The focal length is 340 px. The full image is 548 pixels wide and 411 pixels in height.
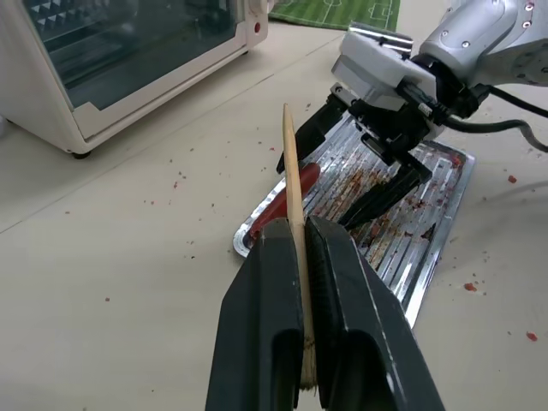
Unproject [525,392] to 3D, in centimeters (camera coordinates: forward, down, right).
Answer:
(18.2, 10.3, 14.0)

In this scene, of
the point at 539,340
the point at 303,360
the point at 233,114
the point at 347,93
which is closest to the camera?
the point at 303,360

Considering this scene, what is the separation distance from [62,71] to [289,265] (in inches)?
11.65

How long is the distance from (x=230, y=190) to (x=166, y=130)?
0.13m

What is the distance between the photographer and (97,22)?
0.28 metres

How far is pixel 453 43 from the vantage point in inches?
8.80

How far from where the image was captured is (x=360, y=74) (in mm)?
198

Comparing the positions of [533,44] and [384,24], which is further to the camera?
[384,24]

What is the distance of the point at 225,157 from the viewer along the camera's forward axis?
338 mm

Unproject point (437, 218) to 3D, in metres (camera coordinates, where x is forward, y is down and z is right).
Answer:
(0.268, 0.010, 0.133)

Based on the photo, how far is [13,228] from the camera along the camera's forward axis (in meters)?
0.28

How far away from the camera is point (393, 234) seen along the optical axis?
0.847ft

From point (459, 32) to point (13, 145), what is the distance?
0.43 meters

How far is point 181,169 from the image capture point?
0.33 m

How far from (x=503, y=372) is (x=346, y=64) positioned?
0.20 m

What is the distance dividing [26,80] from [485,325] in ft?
1.24

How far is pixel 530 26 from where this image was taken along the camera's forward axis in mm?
210

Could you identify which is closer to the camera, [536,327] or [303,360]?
[303,360]

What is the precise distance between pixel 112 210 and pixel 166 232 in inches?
2.39

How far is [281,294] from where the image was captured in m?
0.06

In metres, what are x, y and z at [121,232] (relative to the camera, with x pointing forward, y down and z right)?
(0.274, 0.021, -0.124)

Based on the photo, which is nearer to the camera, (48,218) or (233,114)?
(48,218)

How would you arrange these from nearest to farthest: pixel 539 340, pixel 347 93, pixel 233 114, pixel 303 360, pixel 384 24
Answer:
pixel 303 360, pixel 539 340, pixel 347 93, pixel 233 114, pixel 384 24
